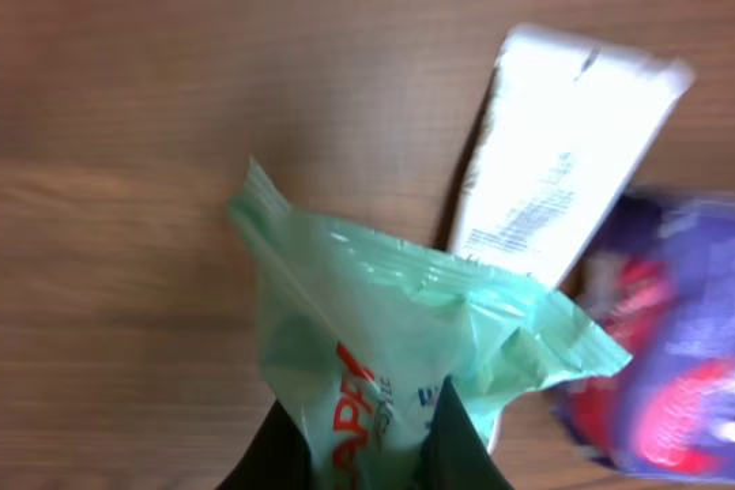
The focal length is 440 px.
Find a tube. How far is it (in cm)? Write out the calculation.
Pixel: (570, 151)
Edges: (478, 131), (629, 178)
Apparent size = sqrt((629 - 478)**2 + (178 - 131)**2) = 158 px
Actual size ~ 7.1 cm
Distance = focal length * actual size / apparent size = 440 * 7.1 / 158 = 19.8 cm
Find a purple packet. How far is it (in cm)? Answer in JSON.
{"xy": [693, 340], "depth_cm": 18.4}
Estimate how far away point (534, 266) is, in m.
0.20
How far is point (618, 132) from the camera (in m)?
0.20
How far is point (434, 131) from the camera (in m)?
0.22
